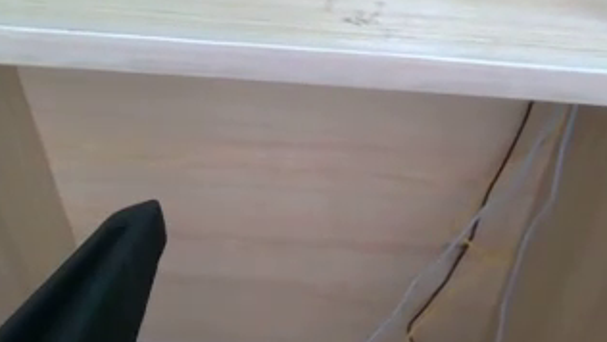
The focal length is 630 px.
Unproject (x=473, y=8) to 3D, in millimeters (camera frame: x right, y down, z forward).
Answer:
(83, -78, 314)

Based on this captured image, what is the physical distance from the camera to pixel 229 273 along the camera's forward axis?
1108 millimetres

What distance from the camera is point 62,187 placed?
3.292 feet

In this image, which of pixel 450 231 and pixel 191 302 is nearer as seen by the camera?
pixel 450 231

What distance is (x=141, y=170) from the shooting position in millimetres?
975

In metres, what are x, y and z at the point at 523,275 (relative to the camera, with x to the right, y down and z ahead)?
(0.351, 0.167, 0.982)

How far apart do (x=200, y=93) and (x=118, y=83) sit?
10.8 centimetres

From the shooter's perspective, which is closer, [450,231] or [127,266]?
[127,266]

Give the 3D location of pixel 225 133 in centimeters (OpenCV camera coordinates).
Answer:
(-10.7, -4.9, 92.4)

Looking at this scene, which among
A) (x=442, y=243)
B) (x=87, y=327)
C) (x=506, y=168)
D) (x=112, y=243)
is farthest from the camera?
(x=442, y=243)

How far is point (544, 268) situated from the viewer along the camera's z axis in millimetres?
893

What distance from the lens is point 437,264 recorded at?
1.059 metres

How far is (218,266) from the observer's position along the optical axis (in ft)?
3.593

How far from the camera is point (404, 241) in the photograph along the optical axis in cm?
103.0

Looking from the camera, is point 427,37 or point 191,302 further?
point 191,302

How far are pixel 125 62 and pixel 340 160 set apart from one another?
26.71 inches

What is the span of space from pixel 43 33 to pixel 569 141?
2.398 feet

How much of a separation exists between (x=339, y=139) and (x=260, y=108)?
4.63 inches

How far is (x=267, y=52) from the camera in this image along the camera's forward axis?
268mm

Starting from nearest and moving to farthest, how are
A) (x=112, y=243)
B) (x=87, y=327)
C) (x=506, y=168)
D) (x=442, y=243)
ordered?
(x=87, y=327) → (x=112, y=243) → (x=506, y=168) → (x=442, y=243)

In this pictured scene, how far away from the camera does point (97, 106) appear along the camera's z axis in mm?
909

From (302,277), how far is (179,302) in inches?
9.35

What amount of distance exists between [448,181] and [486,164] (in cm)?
6.3
